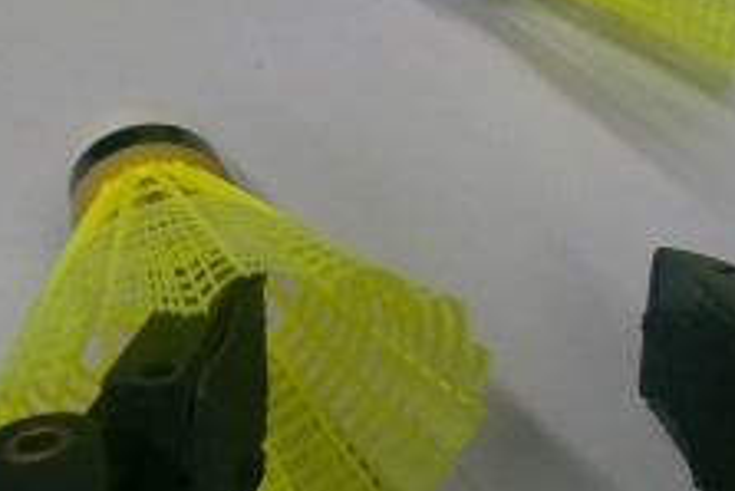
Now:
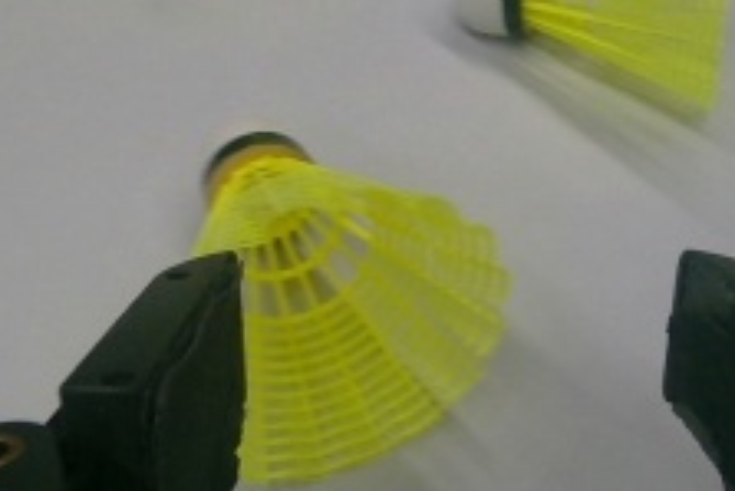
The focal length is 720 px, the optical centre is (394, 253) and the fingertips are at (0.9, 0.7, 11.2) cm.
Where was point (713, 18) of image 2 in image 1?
out of view
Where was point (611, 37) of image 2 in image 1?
out of view
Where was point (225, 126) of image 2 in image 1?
[109, 109]
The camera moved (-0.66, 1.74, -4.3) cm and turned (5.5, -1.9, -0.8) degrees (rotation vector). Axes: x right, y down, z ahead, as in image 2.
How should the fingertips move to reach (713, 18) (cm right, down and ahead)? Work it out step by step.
In image 1: out of view, so can't triangulate
Depth ~ 17.3 cm
Right of the camera = (x - centre x) * depth / focal length = (713 - 394) * 17.3 / 720 = 7.7 cm
Down from the camera = (y - centre y) * depth / focal length = (18 - 253) * 17.3 / 720 = -5.6 cm
From the fingertips = (right, down, depth) - fingertips = (7.7, -5.6, 17.3) - (0.9, 0.7, 11.2) = (6.8, -6.3, 6.1) cm
Would the fingertips close on that exact spot? no
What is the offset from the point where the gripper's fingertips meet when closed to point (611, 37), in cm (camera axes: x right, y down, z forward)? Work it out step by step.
In image 1: out of view, so can't triangulate
Depth ~ 19.7 cm
Right of the camera = (x - centre x) * depth / focal length = (611 - 394) * 19.7 / 720 = 5.9 cm
Down from the camera = (y - centre y) * depth / focal length = (37 - 253) * 19.7 / 720 = -5.9 cm
From the fingertips = (right, down, depth) - fingertips = (5.9, -5.9, 19.7) - (0.9, 0.7, 11.2) = (5.0, -6.6, 8.5) cm
Would the fingertips close on that exact spot? no
